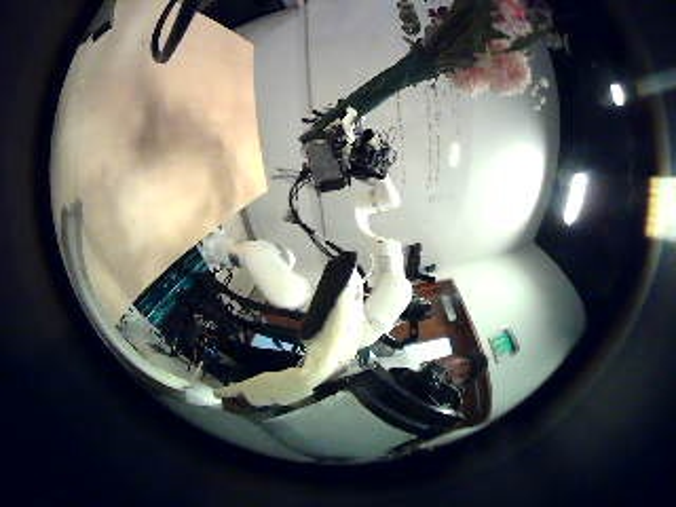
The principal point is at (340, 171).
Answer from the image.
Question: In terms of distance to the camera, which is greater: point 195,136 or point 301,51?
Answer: point 301,51

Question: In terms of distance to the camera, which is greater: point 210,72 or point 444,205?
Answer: point 444,205

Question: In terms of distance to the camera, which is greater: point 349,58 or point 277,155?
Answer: point 277,155

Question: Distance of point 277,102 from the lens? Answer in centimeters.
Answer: 112.7 cm

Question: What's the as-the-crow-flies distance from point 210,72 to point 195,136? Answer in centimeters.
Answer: 23.7 cm

